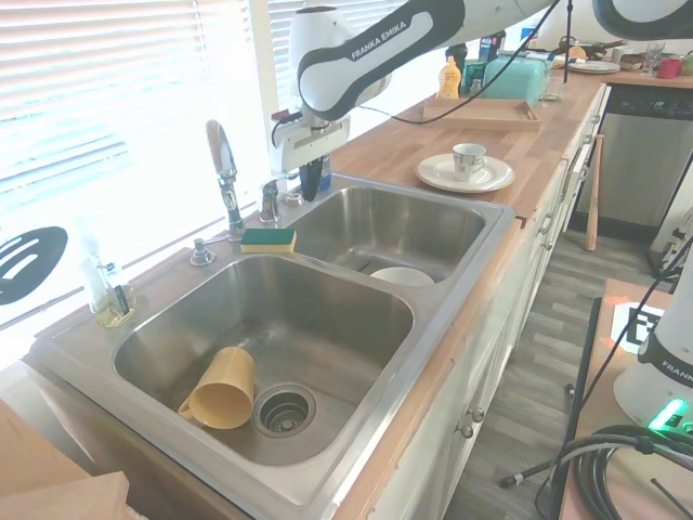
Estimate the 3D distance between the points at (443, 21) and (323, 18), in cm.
22.6
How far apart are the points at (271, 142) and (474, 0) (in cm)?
38.5
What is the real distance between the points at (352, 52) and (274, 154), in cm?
24.5
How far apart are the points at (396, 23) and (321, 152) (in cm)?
32.9
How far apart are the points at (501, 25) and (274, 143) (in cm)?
38.8
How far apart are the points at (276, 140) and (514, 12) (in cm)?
40.2
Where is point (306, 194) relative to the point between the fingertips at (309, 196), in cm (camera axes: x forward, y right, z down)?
-1.4, -0.3, -0.2
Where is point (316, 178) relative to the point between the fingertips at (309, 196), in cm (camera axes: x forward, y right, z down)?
-2.8, 1.8, -3.3
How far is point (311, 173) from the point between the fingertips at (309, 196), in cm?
6.3
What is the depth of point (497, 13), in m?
0.515
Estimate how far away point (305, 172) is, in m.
0.837
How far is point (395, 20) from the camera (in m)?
0.528
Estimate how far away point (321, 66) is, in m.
0.590
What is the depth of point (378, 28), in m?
0.541
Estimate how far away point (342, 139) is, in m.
0.866
